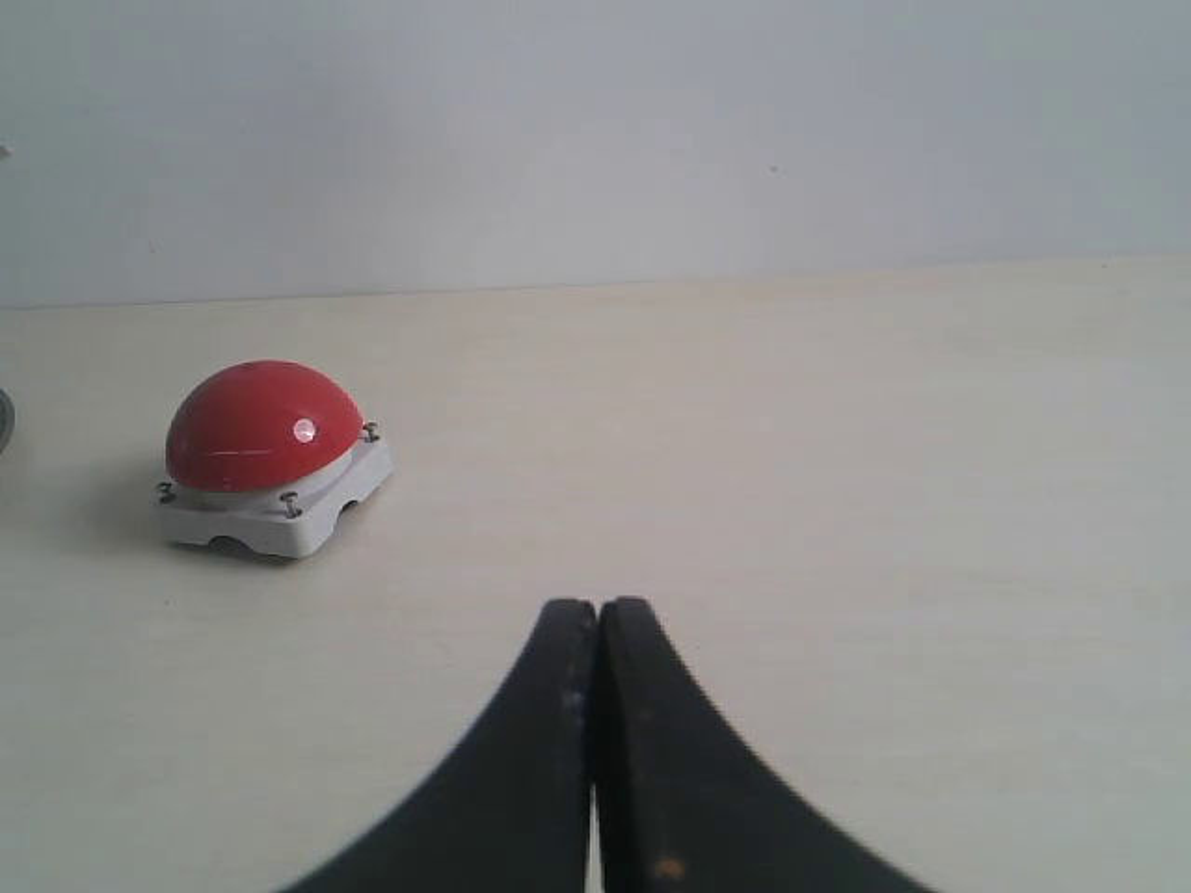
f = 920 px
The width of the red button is 0.10 m.
